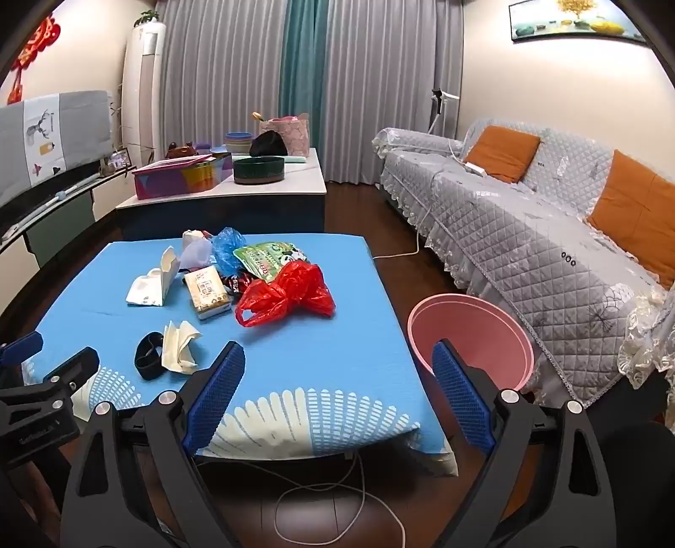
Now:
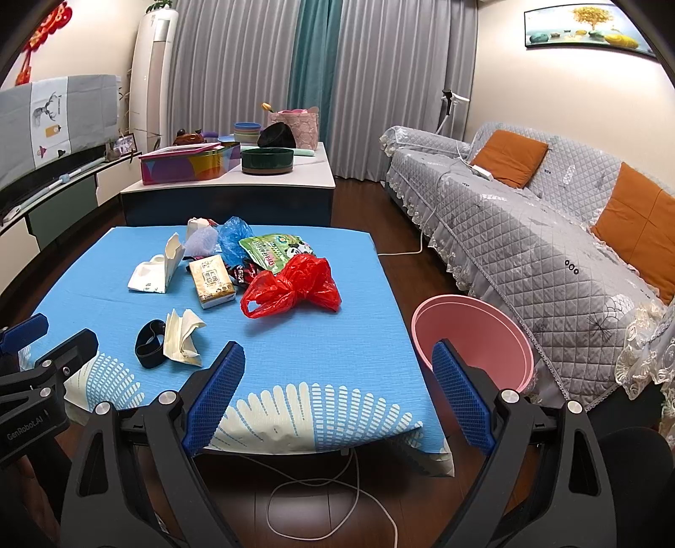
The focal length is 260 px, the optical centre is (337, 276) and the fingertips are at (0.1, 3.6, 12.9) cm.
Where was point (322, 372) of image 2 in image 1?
[317, 377]
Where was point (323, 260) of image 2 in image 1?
[315, 266]
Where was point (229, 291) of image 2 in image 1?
[224, 301]
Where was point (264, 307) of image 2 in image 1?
[259, 315]
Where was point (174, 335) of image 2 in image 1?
[171, 347]
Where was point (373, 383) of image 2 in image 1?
[369, 386]
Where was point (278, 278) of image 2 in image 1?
[271, 286]
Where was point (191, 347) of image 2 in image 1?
[188, 357]
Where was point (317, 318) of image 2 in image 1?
[312, 323]
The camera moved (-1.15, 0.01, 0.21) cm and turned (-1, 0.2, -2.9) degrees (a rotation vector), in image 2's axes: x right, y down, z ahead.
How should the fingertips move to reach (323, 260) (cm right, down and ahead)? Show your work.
Match in image 1: (315, 266)
Lens distortion: small
With the camera's turn undone = (315, 266) rotated by (1, -0.2, 2.9) degrees = (315, 260)
Shift in x = 315 − 323 = -8 px, too small to triangulate
Depth ≈ 34.8 cm
Right of the camera = (x − centre x) × depth ÷ focal length = (323 − 337) × 34.8 ÷ 260 = -1.9 cm
Down from the camera = (y − centre y) × depth ÷ focal length = (260 − 276) × 34.8 ÷ 260 = -2.1 cm
From the fingertips = (right, down, depth) − fingertips = (-1.9, -2.1, 34.8) − (0.1, 3.6, 12.9) = (-2.0, -5.7, 21.9) cm
Between the fingers? no
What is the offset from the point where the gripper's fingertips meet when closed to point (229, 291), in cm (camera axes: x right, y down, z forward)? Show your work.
Match in image 1: (224, 301)
Lens distortion: small
With the camera's turn undone = (224, 301) rotated by (1, -0.2, 2.9) degrees = (222, 291)
Shift in x = 222 − 229 = -7 px, too small to triangulate
Depth ≈ 34.7 cm
Right of the camera ≈ -15.4 cm
Down from the camera ≈ 2.1 cm
From the fingertips = (right, down, depth) − fingertips = (-15.4, 2.1, 34.7) − (0.1, 3.6, 12.9) = (-15.5, -1.5, 21.8) cm
Between the fingers? no
